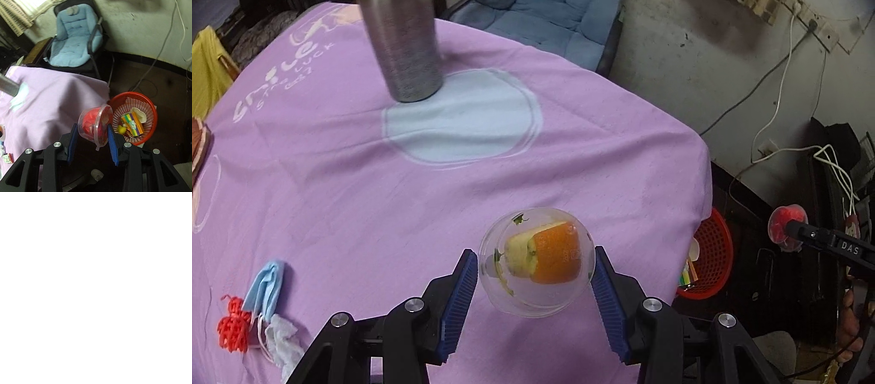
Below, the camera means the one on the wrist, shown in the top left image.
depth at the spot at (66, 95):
22.0 cm
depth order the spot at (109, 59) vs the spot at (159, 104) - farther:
the spot at (109, 59)
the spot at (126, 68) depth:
107.2 cm
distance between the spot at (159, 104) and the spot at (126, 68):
54.2 cm
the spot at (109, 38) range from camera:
83.1 cm
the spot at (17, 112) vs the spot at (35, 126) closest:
the spot at (35, 126)
